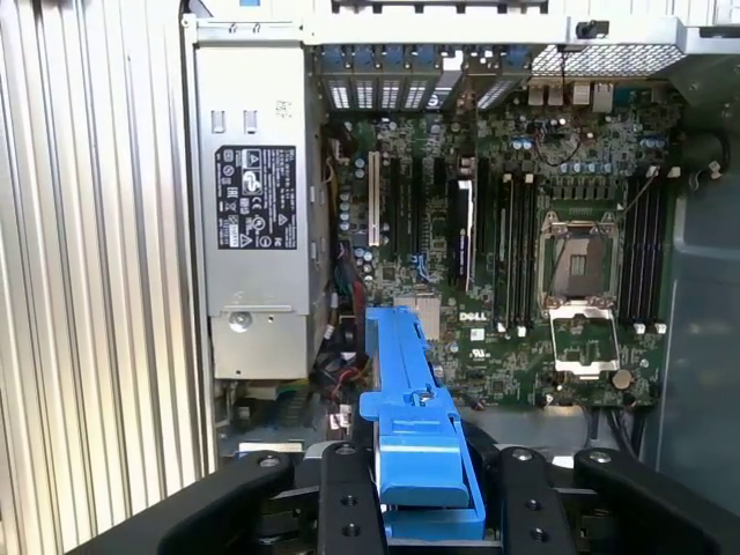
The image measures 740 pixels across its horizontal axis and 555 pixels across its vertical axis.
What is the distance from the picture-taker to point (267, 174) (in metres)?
0.286

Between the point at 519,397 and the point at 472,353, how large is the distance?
0.069m

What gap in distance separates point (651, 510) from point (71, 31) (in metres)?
0.568

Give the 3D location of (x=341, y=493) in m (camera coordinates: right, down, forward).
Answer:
(-0.006, 0.042, 0.093)

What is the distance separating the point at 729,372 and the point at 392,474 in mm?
397

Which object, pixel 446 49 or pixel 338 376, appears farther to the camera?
pixel 338 376

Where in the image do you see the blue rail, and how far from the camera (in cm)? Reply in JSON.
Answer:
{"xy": [414, 416], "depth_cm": 13.1}

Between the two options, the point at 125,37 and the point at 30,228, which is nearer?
the point at 125,37

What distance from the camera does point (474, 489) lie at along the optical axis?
0.367ft

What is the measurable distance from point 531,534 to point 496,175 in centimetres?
38.9

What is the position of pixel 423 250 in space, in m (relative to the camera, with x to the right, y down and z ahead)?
(0.053, -0.033, 0.441)

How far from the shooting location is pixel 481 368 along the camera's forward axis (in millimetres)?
458

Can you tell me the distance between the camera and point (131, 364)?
0.489 metres

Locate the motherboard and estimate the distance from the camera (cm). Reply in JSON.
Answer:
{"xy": [510, 266], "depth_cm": 44.1}

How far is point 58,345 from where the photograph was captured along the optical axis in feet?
1.606

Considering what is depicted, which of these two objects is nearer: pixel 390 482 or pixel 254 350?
pixel 390 482

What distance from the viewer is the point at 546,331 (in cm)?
45.3

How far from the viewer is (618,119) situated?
1.391 ft

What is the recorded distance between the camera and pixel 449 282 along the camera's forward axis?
0.444m
